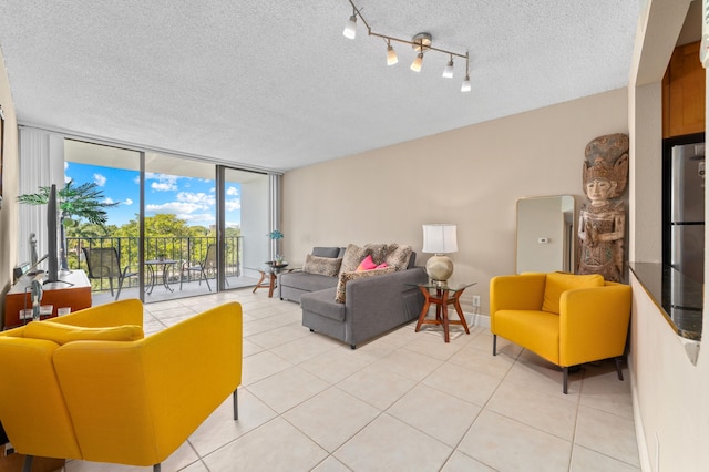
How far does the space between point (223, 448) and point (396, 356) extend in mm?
1507

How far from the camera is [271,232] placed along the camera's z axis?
19.3 feet

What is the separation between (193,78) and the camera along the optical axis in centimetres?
232

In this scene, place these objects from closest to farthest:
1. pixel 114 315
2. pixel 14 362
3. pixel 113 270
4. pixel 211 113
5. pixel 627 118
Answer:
pixel 14 362 < pixel 114 315 < pixel 627 118 < pixel 211 113 < pixel 113 270

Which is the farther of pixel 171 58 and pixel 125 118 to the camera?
pixel 125 118

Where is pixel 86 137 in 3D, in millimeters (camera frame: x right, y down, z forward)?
(-3505, -1285, 3674)

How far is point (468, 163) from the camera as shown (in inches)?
134

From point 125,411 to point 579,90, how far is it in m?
3.82

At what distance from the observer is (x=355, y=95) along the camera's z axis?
266cm

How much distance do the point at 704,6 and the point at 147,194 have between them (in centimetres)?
558

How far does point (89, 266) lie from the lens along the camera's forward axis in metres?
4.16

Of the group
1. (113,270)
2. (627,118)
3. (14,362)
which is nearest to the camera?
(14,362)

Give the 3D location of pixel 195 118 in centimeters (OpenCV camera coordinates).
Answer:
(-179, -133, 315)

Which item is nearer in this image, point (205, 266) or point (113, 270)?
point (113, 270)

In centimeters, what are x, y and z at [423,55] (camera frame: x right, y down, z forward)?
(51, -131, 205)

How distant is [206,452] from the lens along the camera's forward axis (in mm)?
1442

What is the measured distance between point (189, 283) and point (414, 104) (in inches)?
234

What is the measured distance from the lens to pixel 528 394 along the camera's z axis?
1.92m

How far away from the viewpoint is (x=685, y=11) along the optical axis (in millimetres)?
1396

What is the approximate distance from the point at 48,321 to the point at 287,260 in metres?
4.77

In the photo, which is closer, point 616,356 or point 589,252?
point 616,356

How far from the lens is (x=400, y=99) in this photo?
2.73 meters

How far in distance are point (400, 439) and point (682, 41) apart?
10.5 ft
